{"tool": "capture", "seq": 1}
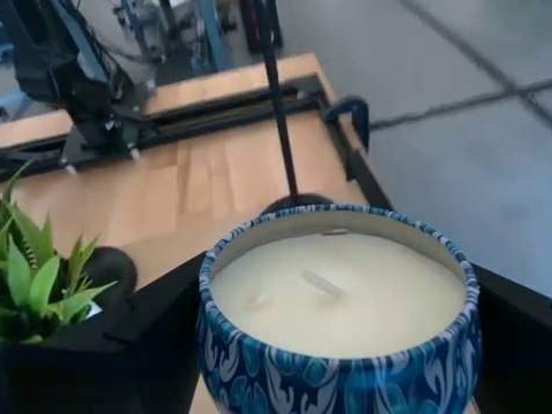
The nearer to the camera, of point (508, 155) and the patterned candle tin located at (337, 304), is the patterned candle tin located at (337, 304).
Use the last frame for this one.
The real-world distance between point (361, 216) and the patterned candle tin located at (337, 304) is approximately 2.9 centimetres.
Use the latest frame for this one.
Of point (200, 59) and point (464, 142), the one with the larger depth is point (200, 59).
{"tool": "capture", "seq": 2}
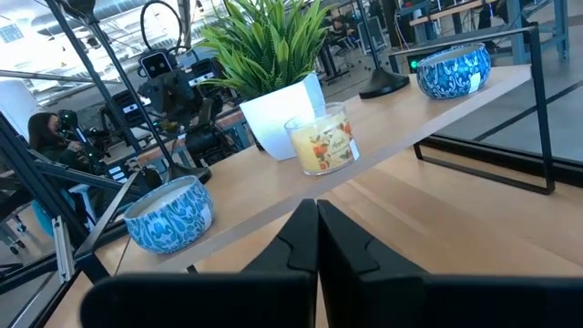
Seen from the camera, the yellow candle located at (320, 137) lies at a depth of 22.0 centimetres.
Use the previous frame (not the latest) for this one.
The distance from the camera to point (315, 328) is 7.6 centimetres.
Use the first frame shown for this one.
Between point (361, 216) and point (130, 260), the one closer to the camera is point (361, 216).
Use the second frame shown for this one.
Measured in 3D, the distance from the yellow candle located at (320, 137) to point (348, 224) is 14.2 centimetres.
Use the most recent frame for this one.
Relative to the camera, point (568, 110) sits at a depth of 206.5 centimetres.
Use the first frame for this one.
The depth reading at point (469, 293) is 7.6 centimetres.
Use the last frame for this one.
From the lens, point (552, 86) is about 249.6 centimetres away.
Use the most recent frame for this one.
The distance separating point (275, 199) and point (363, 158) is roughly 7.7 centimetres.
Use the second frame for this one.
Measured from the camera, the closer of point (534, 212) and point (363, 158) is point (363, 158).
